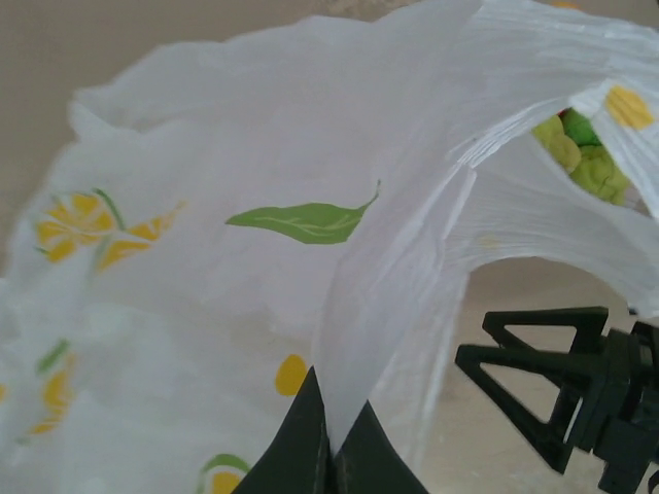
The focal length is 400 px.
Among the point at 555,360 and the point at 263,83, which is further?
the point at 263,83

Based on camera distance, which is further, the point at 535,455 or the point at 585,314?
the point at 535,455

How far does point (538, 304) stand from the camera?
1.381ft

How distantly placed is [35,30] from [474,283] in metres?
0.477

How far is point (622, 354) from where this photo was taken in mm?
218

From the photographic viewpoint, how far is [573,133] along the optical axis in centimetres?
41.5

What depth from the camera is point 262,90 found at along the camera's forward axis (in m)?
0.335

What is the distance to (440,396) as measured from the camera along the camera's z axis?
0.369 metres

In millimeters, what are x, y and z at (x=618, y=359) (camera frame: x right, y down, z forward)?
(157, 62, 213)

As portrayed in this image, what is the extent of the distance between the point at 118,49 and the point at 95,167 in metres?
0.141

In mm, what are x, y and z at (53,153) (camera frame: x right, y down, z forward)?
(-231, -77, 338)

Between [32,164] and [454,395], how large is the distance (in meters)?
0.422

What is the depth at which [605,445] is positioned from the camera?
0.195m

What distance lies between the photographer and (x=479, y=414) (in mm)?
373

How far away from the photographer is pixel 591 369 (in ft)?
0.663

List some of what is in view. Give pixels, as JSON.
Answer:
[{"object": "plastic bag", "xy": [257, 154]}]

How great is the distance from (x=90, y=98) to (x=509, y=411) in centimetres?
41.0

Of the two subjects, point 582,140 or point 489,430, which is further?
point 582,140
